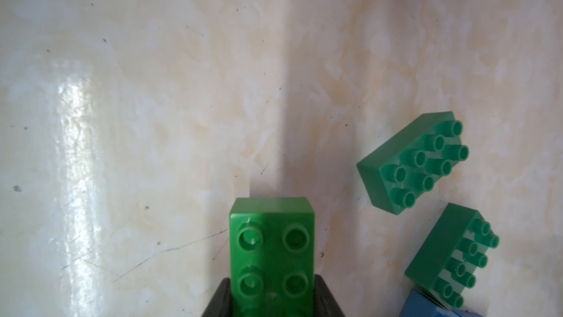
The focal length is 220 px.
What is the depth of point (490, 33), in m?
0.167
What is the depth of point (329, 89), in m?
0.128
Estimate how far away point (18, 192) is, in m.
0.088
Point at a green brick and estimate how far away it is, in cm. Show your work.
Location: (403, 168)
Edge pixels: (369, 196), (462, 126)
Span in pixels = √((462 − 369)² + (196 − 126)²) = 116 px
Actual span ≈ 6.9 cm
Distance = focal length × actual span ÷ span in pixels = 220 × 6.9 ÷ 116 = 13.1 cm
